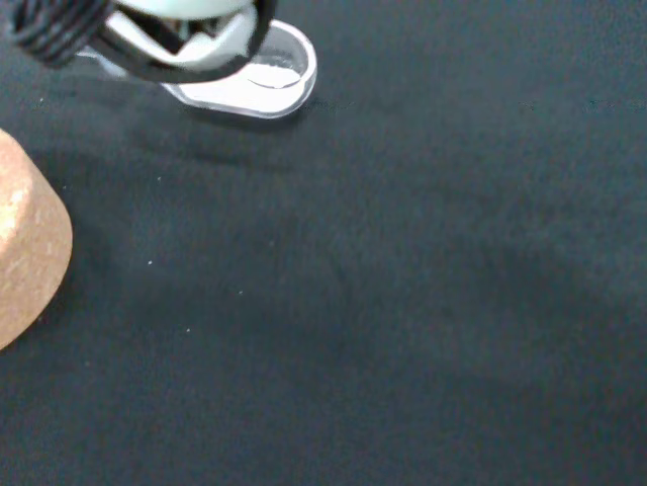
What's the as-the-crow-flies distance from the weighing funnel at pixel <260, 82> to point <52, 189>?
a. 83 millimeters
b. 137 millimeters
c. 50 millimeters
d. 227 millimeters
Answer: a
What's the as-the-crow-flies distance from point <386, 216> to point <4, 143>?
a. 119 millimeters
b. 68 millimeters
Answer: a
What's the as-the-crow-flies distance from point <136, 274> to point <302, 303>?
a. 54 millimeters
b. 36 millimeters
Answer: a
